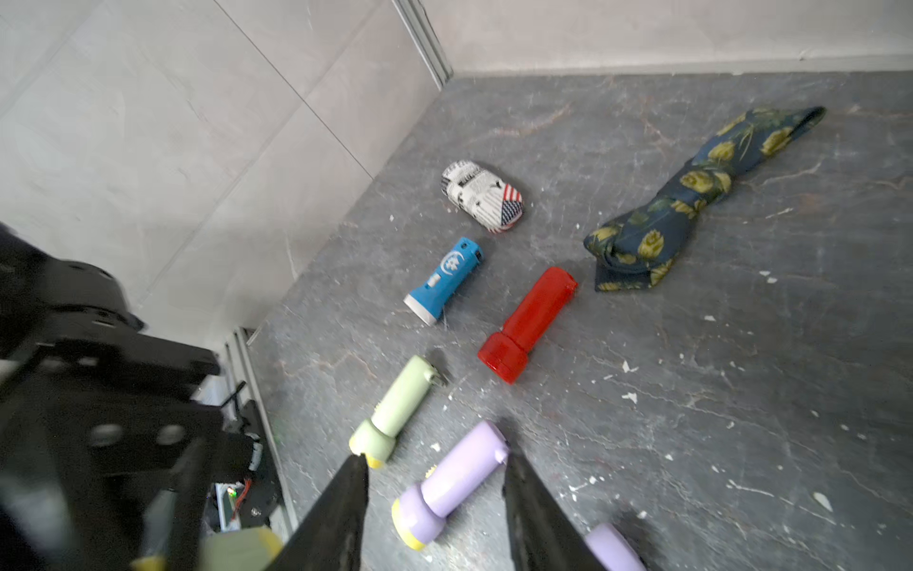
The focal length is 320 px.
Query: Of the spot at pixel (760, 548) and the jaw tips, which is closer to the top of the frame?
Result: the jaw tips
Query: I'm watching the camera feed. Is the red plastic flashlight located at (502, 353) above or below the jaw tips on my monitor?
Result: above
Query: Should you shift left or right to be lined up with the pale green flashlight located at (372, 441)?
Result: left
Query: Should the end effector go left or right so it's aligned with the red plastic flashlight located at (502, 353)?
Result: right
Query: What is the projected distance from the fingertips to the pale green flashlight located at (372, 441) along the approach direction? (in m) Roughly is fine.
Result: approximately 0.18 metres
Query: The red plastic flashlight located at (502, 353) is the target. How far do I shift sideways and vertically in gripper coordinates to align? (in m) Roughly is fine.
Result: right by 0.06 metres, down by 0.10 metres
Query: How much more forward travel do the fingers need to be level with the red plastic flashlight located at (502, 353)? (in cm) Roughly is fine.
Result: approximately 19 centimetres
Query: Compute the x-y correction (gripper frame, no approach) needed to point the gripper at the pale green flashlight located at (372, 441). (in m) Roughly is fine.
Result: left by 0.07 metres, down by 0.21 metres
